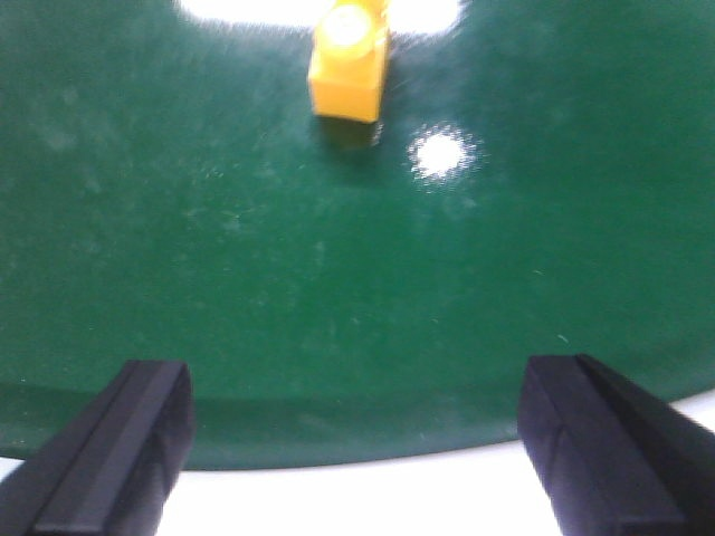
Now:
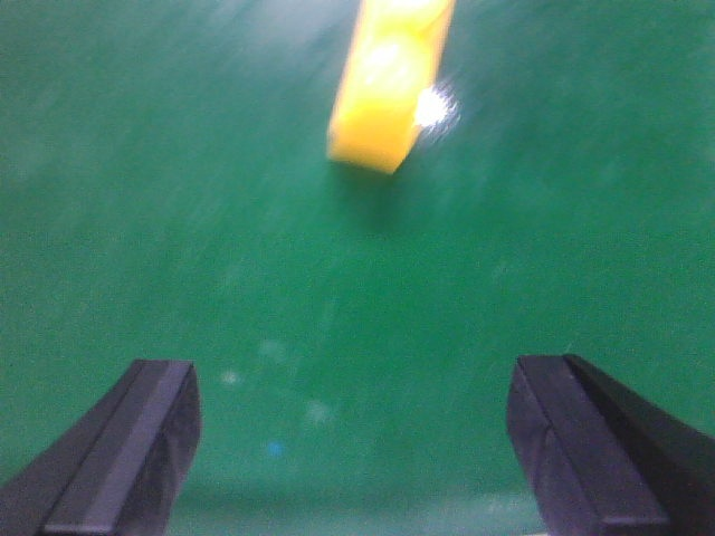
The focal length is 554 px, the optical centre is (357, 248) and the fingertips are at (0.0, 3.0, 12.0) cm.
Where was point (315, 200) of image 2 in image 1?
[302, 152]
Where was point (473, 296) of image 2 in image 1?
[448, 231]
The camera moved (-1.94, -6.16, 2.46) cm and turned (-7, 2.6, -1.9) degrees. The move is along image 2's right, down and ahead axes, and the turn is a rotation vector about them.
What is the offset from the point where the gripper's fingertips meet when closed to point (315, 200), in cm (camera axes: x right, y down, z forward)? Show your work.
Same point in image 1: (302, 152)
Lens distortion: small
Without the rotation = (302, 152) rotated by (7, -2.6, 1.9) degrees = (279, 77)
Disparity in y = 77 - 200 = -123 px
Pixels from centre = 77 - 248 = -171 px
Depth = (focal length * move down - pixels from centre * move ahead) / disparity = (554 * (-6.16) - (-171) * 2.46) / (-123) = (-3412.64 - (-420.66)) / (-123) = -2991.98 / (-123) = 24.3 cm
Right of the camera = (x - centre x) * depth / focal length = (315 - 357) * 24.3 / 554 = -1.8 cm
Down from the camera = (y - centre y) * depth / focal length = (200 - 248) * 24.3 / 554 = -2.1 cm
Offset = (right, down, depth) - fingertips = (-1.8, -2.1, 24.3) - (0.0, 3.0, 12.0) = (-1.8, -5.1, 12.3) cm
Between the fingers? no
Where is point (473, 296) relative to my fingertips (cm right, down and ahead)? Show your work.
Same point in image 1: (448, 231)
Lens distortion: small
Without the rotation = (448, 231) rotated by (7, -2.6, 1.9) degrees = (425, 166)
Disparity in y = 166 - 296 = -130 px
Pixels from centre = 166 - 248 = -82 px
Depth = (focal length * move down - pixels from centre * move ahead) / disparity = (554 * (-6.16) - (-82) * 2.46) / (-130) = (-3412.64 - (-201.72)) / (-130) = -3210.92 / (-130) = 24.7 cm
Right of the camera = (x - centre x) * depth / focal length = (473 - 357) * 24.7 / 554 = 5.2 cm
Down from the camera = (y - centre y) * depth / focal length = (296 - 248) * 24.7 / 554 = 2.1 cm
Offset = (right, down, depth) - fingertips = (5.2, 2.1, 24.7) - (0.0, 3.0, 12.0) = (5.2, -0.9, 12.7) cm
Between the fingers? no
